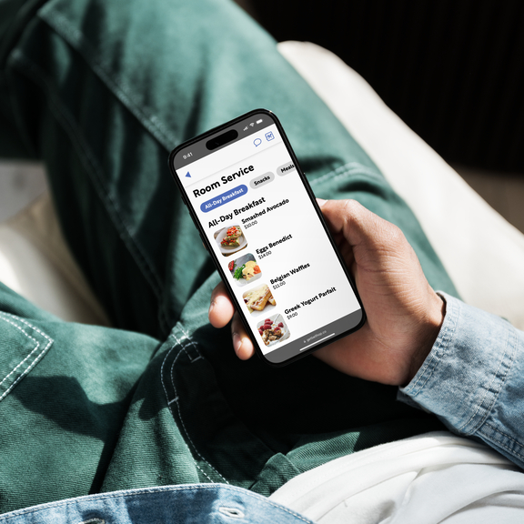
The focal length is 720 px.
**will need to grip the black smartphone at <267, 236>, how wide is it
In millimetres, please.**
around 67 mm

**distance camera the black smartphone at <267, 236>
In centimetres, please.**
around 41.3 cm

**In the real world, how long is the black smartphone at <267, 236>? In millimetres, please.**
around 140 mm

